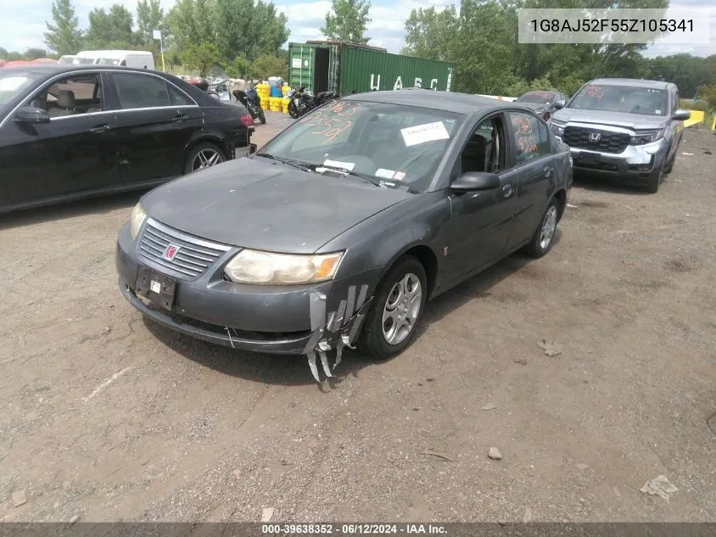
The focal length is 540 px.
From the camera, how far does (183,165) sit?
22.7 ft

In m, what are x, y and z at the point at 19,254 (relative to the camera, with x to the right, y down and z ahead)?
(-3.11, -0.12, 5.00)

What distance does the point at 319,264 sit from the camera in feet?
9.56

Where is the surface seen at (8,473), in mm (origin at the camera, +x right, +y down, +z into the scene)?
(-1582, 929, 2462)

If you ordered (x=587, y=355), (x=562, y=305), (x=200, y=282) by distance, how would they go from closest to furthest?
(x=200, y=282) → (x=587, y=355) → (x=562, y=305)

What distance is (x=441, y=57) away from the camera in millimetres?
42933

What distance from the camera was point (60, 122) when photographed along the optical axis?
5.81 meters

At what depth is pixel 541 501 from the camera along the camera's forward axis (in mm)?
2509

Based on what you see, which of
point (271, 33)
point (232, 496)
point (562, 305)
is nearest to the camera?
point (232, 496)

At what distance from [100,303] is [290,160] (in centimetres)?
179

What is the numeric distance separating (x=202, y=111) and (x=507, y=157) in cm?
428

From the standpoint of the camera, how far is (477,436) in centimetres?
292

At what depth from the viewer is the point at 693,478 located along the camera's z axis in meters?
2.74

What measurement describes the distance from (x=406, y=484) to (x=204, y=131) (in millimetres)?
5753

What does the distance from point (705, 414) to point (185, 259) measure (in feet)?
10.6

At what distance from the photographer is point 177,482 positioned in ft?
8.13

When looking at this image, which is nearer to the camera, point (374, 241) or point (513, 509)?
point (513, 509)

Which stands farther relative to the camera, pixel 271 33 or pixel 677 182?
pixel 271 33

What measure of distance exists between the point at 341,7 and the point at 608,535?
205 feet

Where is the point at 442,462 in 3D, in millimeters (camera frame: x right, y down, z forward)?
(420, 967, 2707)

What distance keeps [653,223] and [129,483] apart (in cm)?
758

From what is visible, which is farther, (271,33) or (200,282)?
(271,33)

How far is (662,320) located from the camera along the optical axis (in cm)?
459
